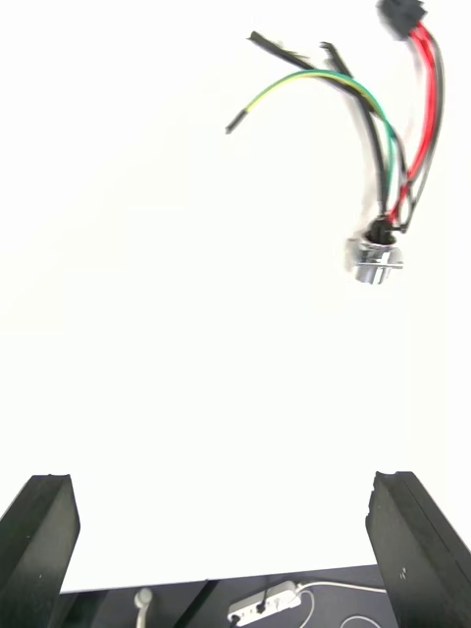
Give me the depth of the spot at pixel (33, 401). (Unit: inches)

About 15.1 in from the camera.

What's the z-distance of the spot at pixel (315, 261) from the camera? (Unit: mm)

About 282 mm.

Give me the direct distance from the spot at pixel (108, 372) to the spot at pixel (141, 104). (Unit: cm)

It comes to 22.5 cm.

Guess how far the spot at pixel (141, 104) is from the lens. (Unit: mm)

Depth: 276 mm.

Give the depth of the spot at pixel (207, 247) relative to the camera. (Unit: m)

That's 0.297 m.

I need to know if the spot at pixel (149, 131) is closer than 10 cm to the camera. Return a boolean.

false

